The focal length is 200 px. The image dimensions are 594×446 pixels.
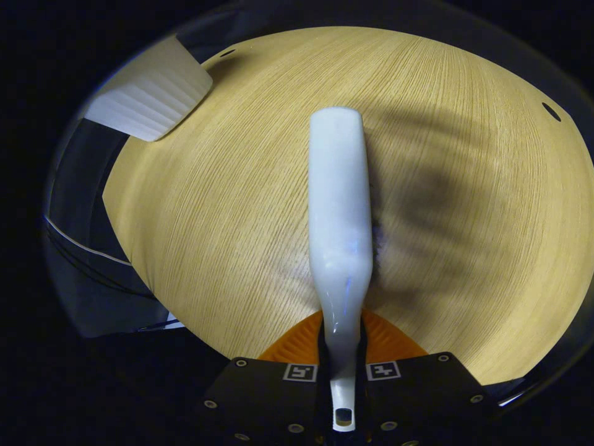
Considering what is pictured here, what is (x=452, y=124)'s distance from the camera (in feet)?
0.392

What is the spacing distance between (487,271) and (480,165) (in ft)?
0.333

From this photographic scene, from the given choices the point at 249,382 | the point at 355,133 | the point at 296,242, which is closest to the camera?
the point at 249,382

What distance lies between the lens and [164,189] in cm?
20.4

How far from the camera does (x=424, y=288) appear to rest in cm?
12.0

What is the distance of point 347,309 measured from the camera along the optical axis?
0.088 meters

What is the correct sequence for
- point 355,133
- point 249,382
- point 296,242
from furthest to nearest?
point 296,242, point 355,133, point 249,382

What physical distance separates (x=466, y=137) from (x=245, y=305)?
0.845 ft

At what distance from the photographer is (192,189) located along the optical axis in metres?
0.189

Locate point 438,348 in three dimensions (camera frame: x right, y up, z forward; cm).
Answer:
(11.6, -12.0, 10.9)

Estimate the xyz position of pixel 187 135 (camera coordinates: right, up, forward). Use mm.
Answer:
(-136, 121, 200)

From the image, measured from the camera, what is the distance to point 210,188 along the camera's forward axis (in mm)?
183

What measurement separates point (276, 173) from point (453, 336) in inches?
8.54

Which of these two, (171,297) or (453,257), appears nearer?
(453,257)

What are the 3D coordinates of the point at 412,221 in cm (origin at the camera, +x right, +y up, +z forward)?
(8.1, 0.3, 12.7)

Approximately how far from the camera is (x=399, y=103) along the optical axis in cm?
13.5

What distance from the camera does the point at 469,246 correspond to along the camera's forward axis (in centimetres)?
11.2

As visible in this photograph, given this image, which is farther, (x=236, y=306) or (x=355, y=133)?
(x=236, y=306)

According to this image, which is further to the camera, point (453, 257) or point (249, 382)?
point (453, 257)

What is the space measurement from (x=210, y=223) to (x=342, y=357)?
0.163m

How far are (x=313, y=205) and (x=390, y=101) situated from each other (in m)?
0.139

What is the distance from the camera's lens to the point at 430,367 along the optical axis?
0.155ft

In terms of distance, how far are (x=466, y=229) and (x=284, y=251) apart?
0.143 m
